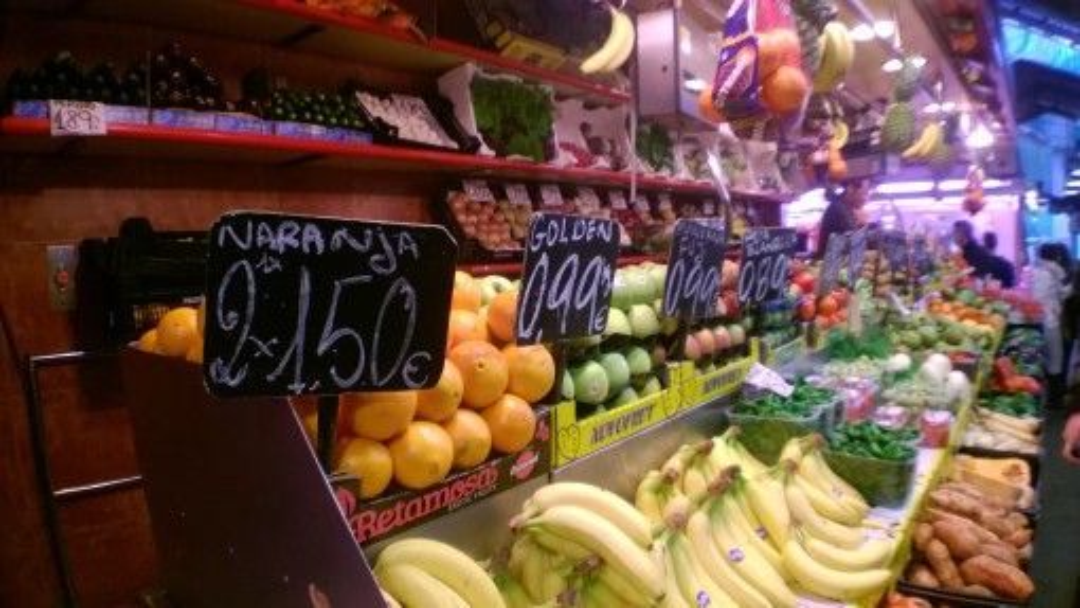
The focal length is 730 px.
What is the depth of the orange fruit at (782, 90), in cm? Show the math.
Edges: (761, 90), (811, 90)
True size: about 20.3 cm
Size in pixels = 811 - 761 = 50 px
Depth = focal length * true size / size in pixels = 730 * 20.3 / 50 = 296.4 cm
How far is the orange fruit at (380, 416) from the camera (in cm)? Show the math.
Edges: (342, 416), (416, 413)
True size: about 13.8 cm
Size in pixels = sqrt((416 - 342)^2 + (416 - 413)^2) = 74 px
Depth = focal length * true size / size in pixels = 730 * 13.8 / 74 = 136.1 cm
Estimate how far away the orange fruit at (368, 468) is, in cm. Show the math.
Edges: (365, 438), (365, 498)
True size: about 10.9 cm
Size in pixels = 498 - 438 = 60 px
Depth = focal length * true size / size in pixels = 730 * 10.9 / 60 = 132.6 cm
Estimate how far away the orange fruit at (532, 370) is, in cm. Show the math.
Edges: (531, 344), (531, 403)
True size: about 13.8 cm
Size in pixels = 403 - 344 = 59 px
Depth = focal length * true size / size in pixels = 730 * 13.8 / 59 = 170.7 cm
